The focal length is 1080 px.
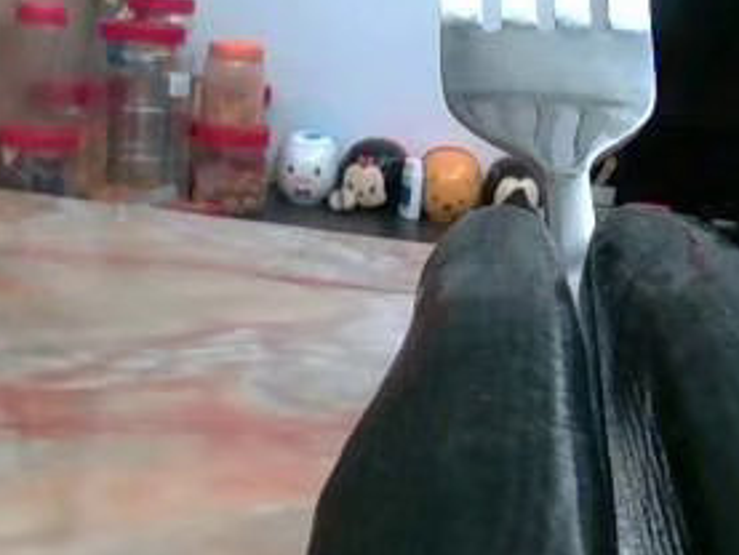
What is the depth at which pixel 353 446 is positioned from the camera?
0.224ft

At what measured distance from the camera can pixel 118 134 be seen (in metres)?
1.502

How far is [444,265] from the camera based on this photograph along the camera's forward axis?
0.088 m

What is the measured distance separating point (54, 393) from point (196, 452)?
0.086 metres

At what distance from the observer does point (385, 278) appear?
739 millimetres

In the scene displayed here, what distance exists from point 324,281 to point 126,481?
1.023 feet

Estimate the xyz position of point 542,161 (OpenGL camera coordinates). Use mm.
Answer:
(18, 12, -111)

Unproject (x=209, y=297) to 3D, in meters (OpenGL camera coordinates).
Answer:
(-0.097, -0.013, -0.657)

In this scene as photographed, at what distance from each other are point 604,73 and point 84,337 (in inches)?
19.37

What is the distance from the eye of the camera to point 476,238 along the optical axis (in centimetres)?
8.9

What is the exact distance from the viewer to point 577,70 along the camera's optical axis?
11.4cm

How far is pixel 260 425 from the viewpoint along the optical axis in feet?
1.590

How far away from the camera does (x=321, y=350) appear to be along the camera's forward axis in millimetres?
587

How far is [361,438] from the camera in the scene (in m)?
0.069

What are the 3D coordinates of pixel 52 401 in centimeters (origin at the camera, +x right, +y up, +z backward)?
(-14.3, -5.6, -48.9)
